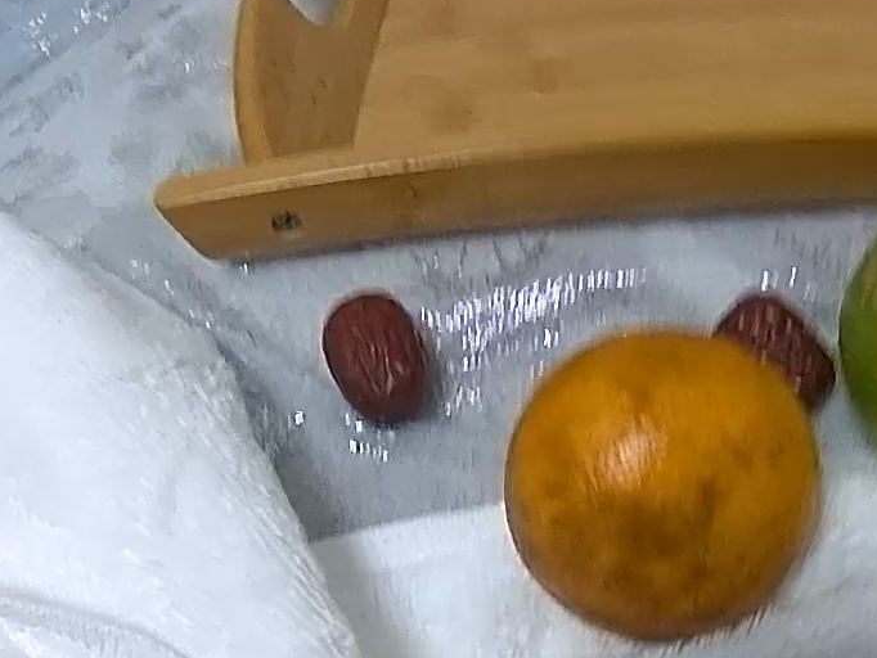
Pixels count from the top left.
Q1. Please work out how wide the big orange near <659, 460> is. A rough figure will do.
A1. 5 centimeters

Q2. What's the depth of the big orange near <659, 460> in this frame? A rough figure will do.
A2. 14 centimeters

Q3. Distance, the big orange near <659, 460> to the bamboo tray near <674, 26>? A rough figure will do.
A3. 19 centimeters

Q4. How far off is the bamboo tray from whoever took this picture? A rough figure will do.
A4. 27 centimeters

